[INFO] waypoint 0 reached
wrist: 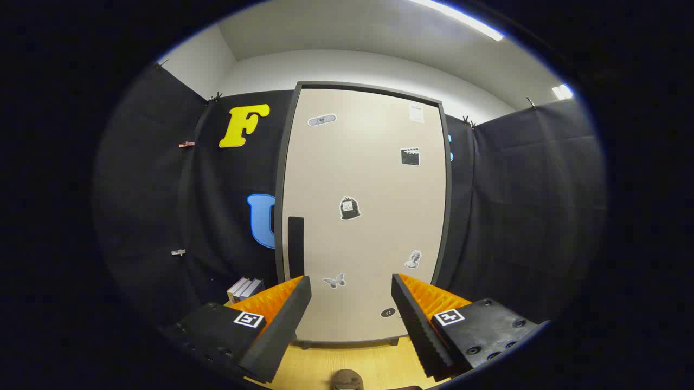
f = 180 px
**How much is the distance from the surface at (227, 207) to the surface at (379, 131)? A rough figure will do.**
819 millimetres

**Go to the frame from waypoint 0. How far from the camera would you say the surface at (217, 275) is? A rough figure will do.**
699 millimetres

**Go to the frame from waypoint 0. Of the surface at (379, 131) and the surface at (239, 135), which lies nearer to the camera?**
the surface at (379, 131)

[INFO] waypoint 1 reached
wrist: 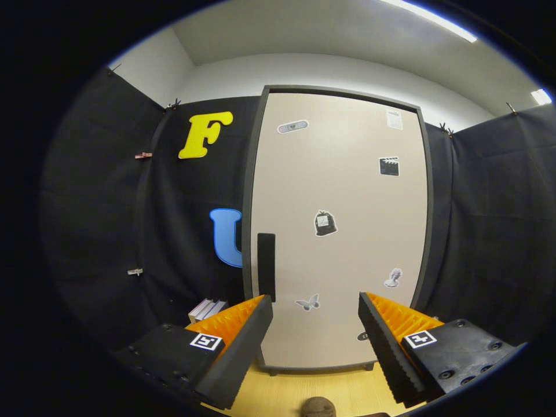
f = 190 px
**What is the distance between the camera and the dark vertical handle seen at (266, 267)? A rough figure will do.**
338 millimetres

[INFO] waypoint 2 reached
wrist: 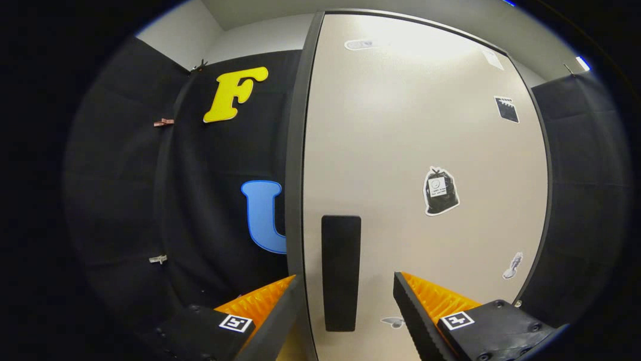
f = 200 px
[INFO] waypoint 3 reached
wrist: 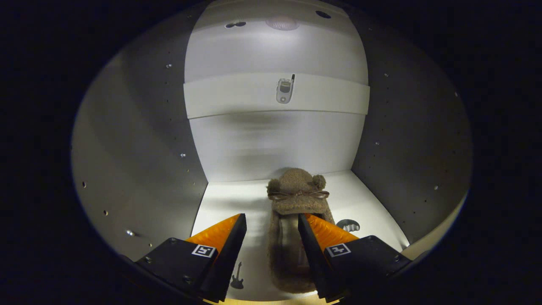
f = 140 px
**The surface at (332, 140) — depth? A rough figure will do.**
251 millimetres

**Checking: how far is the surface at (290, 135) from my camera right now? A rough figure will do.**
237 millimetres

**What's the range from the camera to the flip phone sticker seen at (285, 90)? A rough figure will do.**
191 millimetres

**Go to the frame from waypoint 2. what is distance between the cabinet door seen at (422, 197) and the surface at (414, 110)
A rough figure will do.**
101 millimetres

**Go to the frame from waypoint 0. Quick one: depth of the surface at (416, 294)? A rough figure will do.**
105 millimetres

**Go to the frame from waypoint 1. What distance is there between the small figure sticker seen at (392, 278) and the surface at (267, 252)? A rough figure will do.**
256 millimetres

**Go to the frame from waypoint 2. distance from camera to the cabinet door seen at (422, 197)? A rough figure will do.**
167 millimetres

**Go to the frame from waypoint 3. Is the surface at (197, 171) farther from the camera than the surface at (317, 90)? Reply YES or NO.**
YES

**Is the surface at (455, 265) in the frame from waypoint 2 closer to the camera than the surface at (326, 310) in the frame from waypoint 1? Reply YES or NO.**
YES

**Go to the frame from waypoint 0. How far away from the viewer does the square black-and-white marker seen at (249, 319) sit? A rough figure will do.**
61 millimetres

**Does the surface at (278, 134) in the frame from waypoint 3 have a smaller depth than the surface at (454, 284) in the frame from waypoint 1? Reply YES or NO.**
YES

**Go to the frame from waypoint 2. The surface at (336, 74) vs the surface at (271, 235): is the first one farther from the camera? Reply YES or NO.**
NO

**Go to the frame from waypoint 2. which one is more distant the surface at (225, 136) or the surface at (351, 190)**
the surface at (225, 136)

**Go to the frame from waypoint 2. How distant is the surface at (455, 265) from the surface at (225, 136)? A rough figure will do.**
831 millimetres

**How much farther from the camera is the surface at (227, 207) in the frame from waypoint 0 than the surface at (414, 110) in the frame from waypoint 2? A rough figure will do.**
573 millimetres

